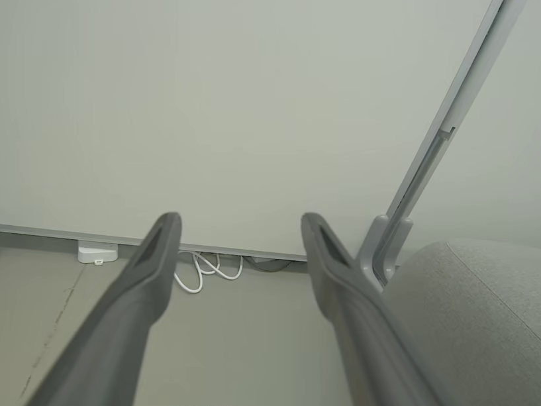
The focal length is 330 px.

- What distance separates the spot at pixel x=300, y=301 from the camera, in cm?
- approximately 84.8cm
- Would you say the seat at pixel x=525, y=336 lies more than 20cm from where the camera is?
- yes
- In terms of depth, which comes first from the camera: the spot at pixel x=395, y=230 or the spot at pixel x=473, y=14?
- the spot at pixel x=473, y=14
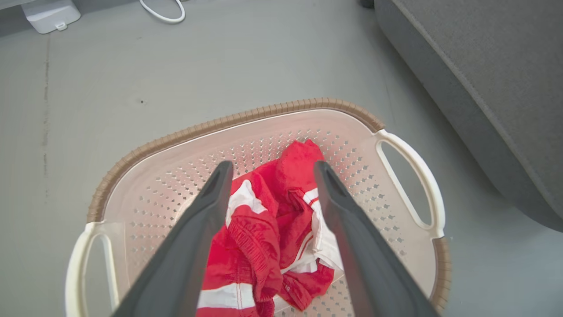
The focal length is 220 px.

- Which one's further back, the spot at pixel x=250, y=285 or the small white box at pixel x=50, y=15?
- the small white box at pixel x=50, y=15
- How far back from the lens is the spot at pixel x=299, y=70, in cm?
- approximately 43.5cm
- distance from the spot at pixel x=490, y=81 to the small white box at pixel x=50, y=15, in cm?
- approximately 78.4cm
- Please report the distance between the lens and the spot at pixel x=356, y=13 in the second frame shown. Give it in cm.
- approximately 51.5cm
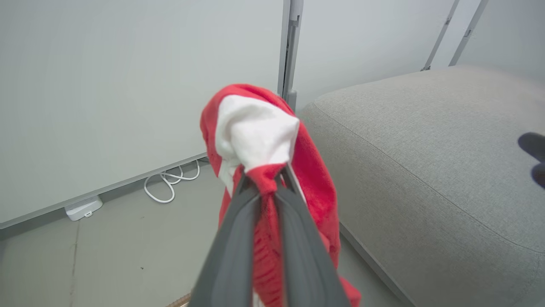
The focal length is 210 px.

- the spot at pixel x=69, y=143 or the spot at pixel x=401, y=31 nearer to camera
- the spot at pixel x=69, y=143
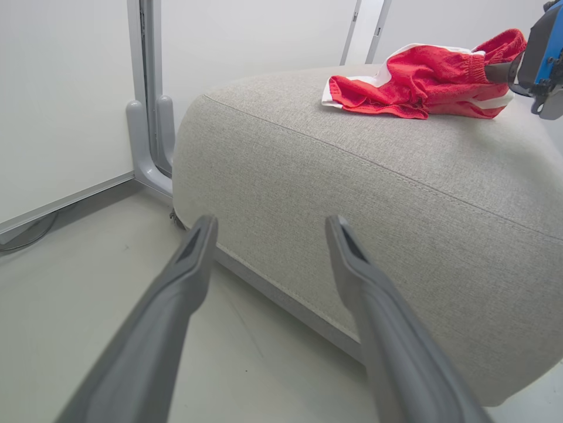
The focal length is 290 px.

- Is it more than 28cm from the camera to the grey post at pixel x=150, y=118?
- yes
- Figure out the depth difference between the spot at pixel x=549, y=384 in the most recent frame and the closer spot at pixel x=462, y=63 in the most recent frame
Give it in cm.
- approximately 15.3cm
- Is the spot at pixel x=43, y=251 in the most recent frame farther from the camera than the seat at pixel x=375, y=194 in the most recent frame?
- yes
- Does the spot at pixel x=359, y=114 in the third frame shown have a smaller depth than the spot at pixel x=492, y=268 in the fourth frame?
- no
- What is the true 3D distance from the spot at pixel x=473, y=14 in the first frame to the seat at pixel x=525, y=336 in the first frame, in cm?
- approximately 60.6cm
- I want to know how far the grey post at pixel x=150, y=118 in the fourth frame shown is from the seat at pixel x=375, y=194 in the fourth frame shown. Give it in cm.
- approximately 56.7cm
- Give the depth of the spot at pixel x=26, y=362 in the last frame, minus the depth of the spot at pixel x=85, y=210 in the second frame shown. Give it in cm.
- 7.6cm
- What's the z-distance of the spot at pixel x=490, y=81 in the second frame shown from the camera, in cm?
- approximately 27.2cm
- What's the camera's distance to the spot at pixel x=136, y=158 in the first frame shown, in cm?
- approximately 66.7cm
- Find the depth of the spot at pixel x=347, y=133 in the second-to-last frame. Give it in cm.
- approximately 45.1cm
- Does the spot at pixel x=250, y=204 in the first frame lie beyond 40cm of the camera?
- yes
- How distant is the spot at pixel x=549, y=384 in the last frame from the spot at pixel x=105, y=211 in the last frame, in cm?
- approximately 94.0cm
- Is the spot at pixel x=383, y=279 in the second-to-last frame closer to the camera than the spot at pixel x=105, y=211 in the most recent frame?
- yes
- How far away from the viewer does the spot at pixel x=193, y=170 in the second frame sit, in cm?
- approximately 25.2cm
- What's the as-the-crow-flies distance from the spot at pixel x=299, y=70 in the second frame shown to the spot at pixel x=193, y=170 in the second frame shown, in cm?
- approximately 29.9cm
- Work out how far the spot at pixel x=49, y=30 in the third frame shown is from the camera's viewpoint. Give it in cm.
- approximately 37.8cm
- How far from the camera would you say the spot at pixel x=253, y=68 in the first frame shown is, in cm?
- approximately 62.3cm
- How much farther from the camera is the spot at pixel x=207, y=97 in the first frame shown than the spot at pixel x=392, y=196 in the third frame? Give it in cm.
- 26.6cm
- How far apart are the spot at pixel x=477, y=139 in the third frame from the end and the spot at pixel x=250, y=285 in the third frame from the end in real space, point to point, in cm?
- approximately 38.8cm
